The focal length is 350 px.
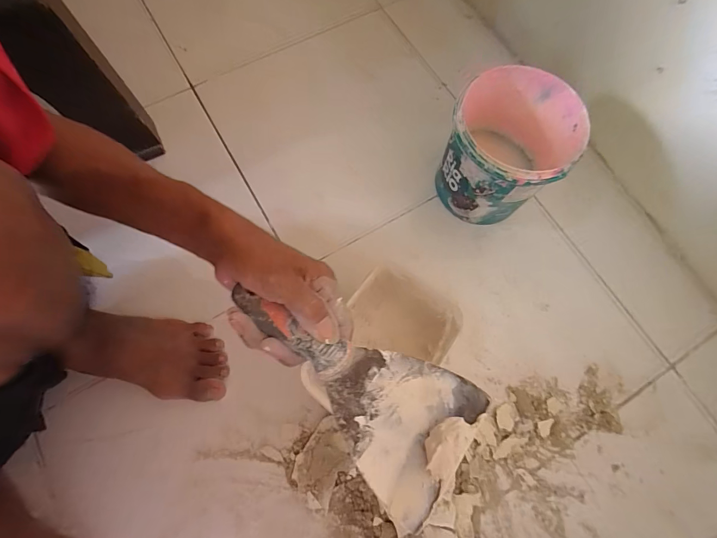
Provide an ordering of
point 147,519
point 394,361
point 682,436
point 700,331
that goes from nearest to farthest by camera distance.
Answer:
1. point 394,361
2. point 147,519
3. point 682,436
4. point 700,331

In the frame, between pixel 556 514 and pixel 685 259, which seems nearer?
pixel 556 514

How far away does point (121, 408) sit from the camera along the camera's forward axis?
0.475 metres

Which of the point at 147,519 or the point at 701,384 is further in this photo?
the point at 701,384

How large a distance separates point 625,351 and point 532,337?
0.456 feet

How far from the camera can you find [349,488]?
0.449 meters

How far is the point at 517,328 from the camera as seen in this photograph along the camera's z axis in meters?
0.522

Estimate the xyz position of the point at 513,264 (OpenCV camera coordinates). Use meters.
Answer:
(0.241, -0.006, 0.544)

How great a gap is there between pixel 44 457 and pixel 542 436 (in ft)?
2.136

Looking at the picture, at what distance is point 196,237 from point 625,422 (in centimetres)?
59.2

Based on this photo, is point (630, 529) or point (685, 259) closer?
point (630, 529)

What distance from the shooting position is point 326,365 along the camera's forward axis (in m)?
0.241

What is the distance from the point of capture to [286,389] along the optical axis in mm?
493

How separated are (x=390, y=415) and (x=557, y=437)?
37.4 centimetres

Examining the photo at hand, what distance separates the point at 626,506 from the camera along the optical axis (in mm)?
460

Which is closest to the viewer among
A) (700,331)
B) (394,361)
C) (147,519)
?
(394,361)

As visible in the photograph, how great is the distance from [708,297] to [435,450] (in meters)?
0.609

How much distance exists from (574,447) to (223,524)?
47.2 cm

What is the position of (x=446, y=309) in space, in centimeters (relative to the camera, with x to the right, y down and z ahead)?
(11.7, 5.3, 46.7)

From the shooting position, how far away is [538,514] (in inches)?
17.89

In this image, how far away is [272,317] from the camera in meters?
0.259

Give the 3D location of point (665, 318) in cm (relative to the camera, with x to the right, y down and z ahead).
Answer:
(47.3, 7.7, 54.2)

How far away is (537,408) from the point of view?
0.488m
